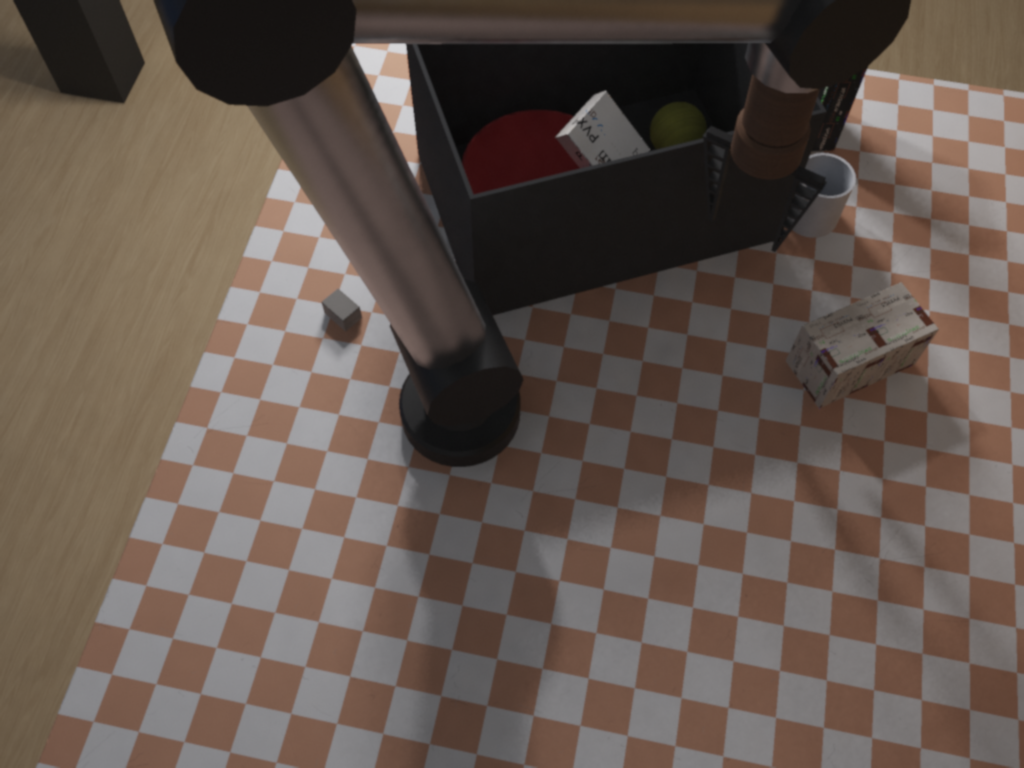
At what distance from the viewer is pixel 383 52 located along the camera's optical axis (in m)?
1.41

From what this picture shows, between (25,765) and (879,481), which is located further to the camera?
(25,765)

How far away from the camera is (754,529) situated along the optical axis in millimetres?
1087

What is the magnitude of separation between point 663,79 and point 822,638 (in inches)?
28.39

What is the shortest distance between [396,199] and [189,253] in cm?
148.8

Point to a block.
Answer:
(341,309)

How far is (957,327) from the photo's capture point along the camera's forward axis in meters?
1.21

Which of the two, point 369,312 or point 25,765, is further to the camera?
point 25,765

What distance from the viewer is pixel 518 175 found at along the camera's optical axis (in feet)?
4.27

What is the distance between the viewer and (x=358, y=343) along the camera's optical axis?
1.19 m

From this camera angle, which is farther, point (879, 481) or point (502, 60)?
point (502, 60)

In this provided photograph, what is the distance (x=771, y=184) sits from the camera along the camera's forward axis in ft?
3.79

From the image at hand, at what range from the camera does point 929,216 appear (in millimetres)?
1283

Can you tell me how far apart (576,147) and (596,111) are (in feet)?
0.16

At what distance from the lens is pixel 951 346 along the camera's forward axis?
119.4 cm

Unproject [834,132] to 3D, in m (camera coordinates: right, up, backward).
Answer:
(0.401, 0.313, -1.301)

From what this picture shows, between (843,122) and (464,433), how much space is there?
2.030ft

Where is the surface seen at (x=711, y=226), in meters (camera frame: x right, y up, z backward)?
(0.227, 0.179, -1.192)
